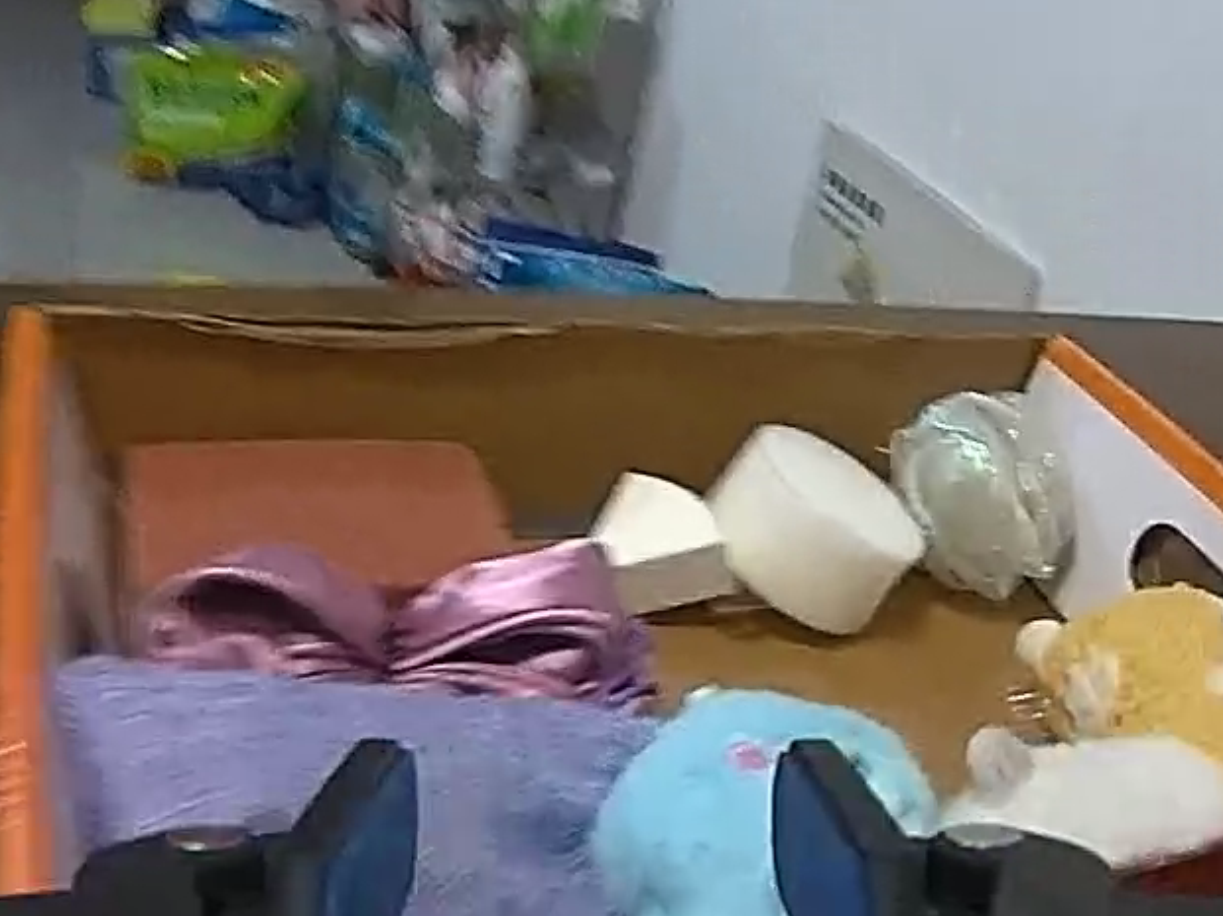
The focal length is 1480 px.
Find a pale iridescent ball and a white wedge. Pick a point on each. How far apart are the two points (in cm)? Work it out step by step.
Pale iridescent ball: pixel (973, 459), depth ≈ 42.5 cm
White wedge: pixel (662, 532), depth ≈ 40.3 cm
Difference in the image plane ≈ 9.5 cm
Depth difference = 42.5 - 40.3 = 2.2 cm
Total distance = √(difference in the image plane² + depth difference²) = √(9.5² + 2.2²) = 9.8 cm
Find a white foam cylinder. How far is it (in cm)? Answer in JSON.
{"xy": [816, 552], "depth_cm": 40.5}
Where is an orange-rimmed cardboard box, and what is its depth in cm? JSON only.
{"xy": [28, 597], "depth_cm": 26.1}
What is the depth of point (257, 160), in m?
2.681
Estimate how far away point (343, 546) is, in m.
0.364
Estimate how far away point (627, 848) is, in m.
0.271
